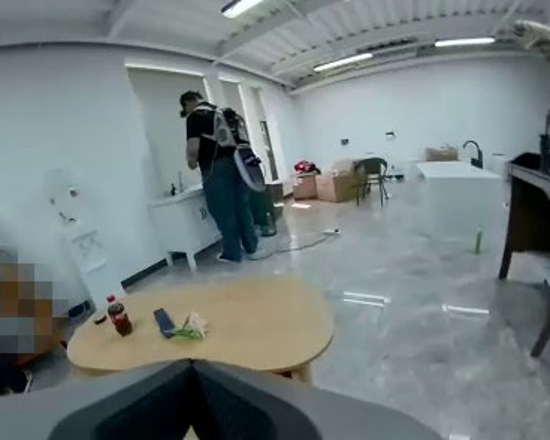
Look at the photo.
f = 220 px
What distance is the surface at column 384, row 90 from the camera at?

about 457 centimeters

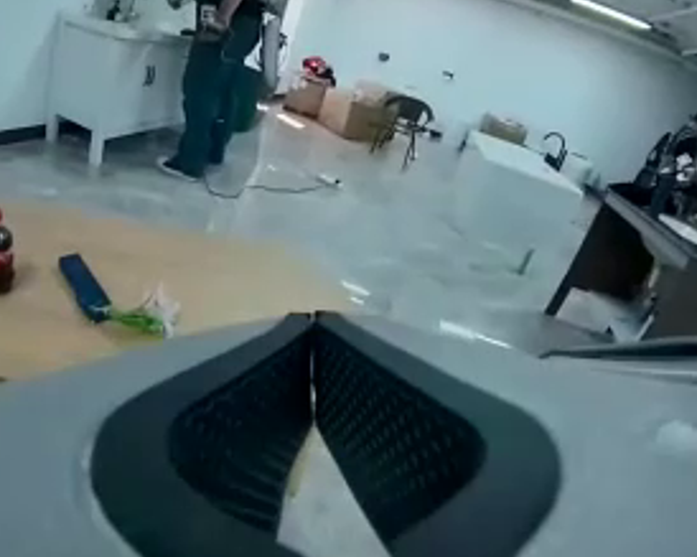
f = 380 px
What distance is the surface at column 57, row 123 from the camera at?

about 180 centimeters

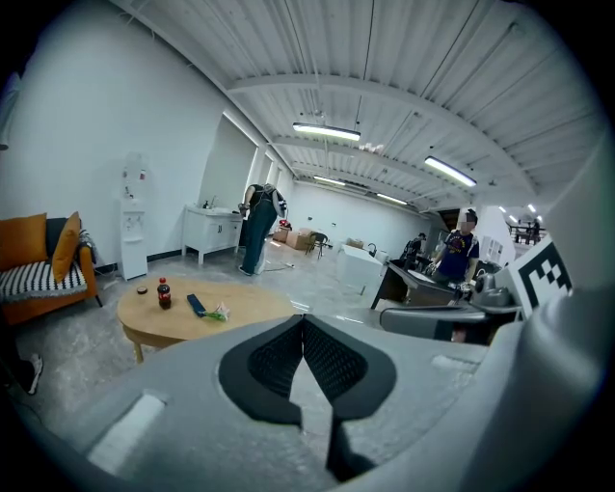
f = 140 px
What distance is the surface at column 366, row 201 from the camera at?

about 470 centimeters

